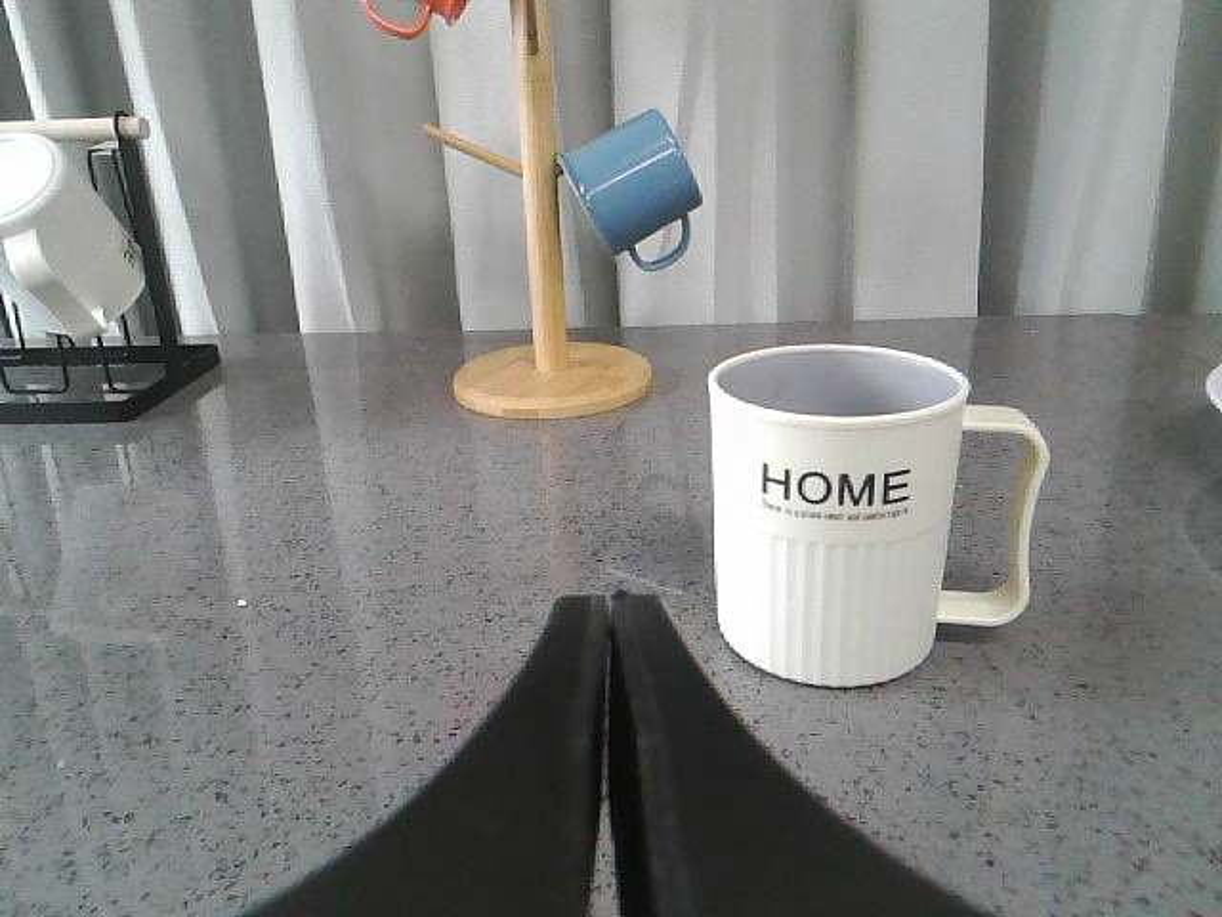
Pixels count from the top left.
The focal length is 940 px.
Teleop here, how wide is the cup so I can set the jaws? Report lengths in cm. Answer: I'd put it at 10.3 cm.
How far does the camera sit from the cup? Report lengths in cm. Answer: Somewhere near 28.7 cm.
